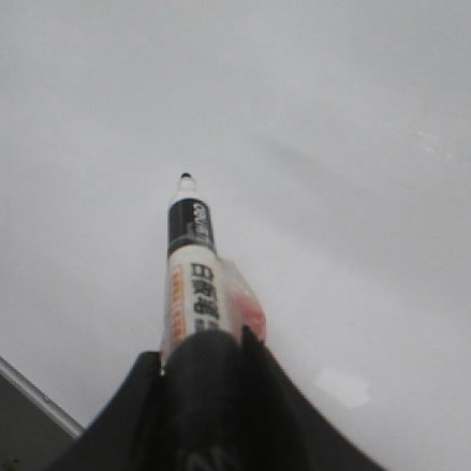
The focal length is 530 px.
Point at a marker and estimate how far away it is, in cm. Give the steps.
Position in the image: (195, 281)
Edges: (167, 268), (223, 271)
Span in the image = √((223 − 167)² + (271 − 268)²) = 56 px
Real span ≈ 1.5 cm
Distance from the camera = focal length × real span / span in the image = 530 × 1.5 / 56 = 14.2 cm
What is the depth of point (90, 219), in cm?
37.6
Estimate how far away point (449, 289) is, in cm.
25.5
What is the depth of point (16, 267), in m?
0.44
